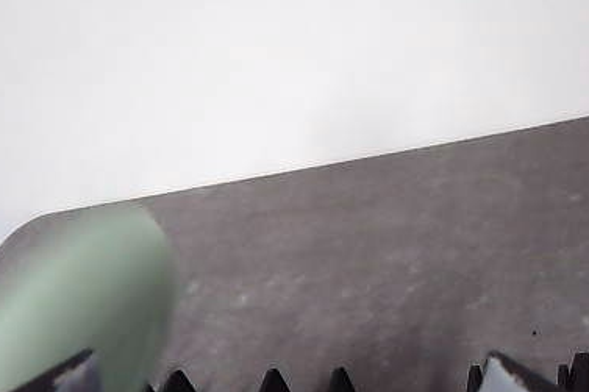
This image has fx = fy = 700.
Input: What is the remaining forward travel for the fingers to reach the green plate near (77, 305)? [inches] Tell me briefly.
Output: Approximately 9.8 inches.
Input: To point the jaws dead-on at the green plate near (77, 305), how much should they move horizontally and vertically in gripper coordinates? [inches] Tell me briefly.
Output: Shift 4.9 inches left and 4.5 inches down.
